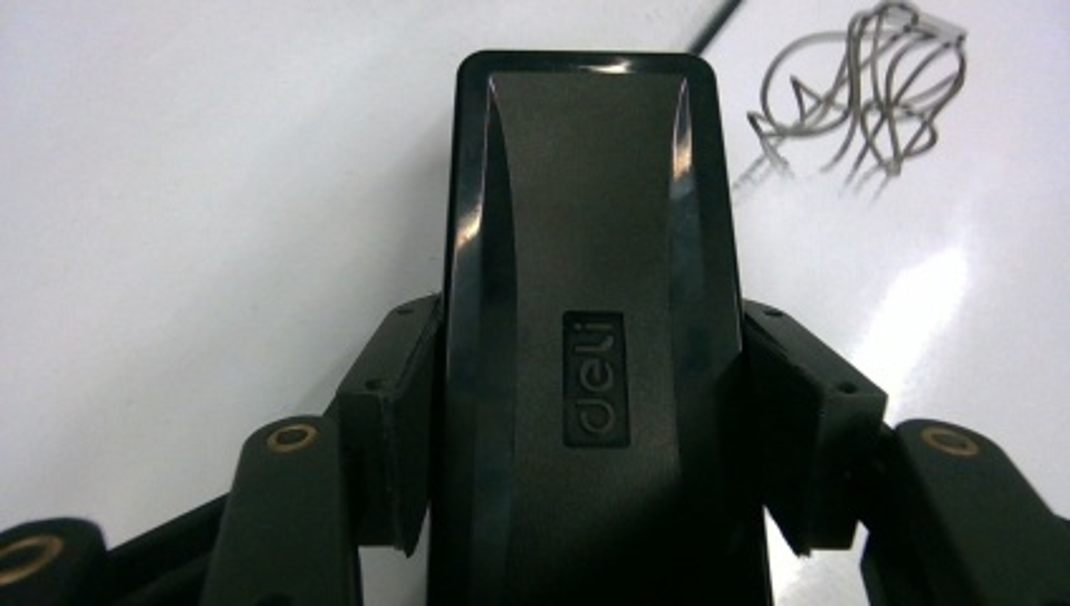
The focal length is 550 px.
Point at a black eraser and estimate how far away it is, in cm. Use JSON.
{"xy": [586, 314], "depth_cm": 8.2}
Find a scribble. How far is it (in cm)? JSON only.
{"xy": [866, 82], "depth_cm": 14.2}
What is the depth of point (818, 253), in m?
0.128
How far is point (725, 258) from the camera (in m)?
0.086
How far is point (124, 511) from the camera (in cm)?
11.5
